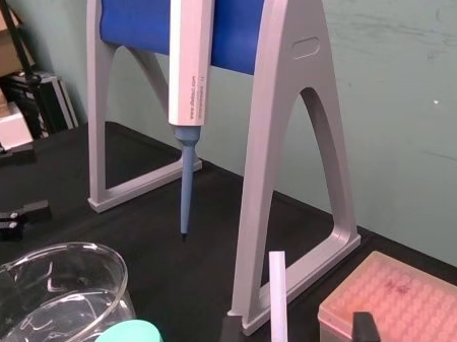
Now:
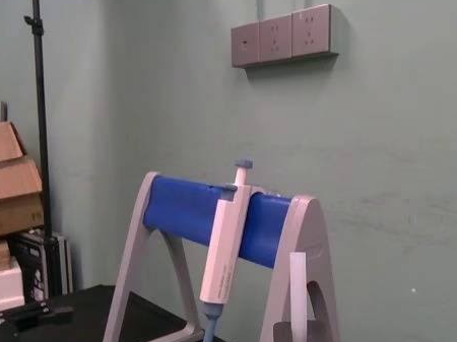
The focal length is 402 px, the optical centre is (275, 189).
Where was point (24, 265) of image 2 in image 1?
[25, 110]
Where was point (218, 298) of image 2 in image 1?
[191, 120]
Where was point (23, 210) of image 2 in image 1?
[6, 50]
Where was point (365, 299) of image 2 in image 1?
[379, 117]
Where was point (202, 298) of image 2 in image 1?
[171, 121]
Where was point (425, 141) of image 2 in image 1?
out of view
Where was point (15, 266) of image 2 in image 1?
[16, 111]
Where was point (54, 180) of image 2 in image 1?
[27, 11]
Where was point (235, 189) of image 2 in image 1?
out of view
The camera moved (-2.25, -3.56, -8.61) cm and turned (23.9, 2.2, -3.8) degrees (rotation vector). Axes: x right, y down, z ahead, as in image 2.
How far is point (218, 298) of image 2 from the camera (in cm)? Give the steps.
Same point in image 1: (191, 120)
Lens distortion: small
Corrected for the turn = (191, 120) rotated by (-23.9, -2.2, 3.8) degrees = (172, 284)
Disparity in x = 172 - 218 = -46 px
Pixels from centre = 172 - 275 = -103 px
Depth = (focal length * move right - pixels from centre * move ahead) / disparity = (402 * (-2.25) - (-103) * (-8.61)) / (-46) = (-904.5 - 886.83) / (-46) = -1791.33 / (-46) = 38.9 cm
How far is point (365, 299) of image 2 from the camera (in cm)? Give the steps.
Same point in image 1: (379, 117)
Lens distortion: small
Corrected for the turn = (379, 117) rotated by (-23.9, -2.2, 3.8) degrees = (363, 294)
Disparity in y = 294 - 299 = -5 px, too small to triangulate
Depth: about 77.1 cm
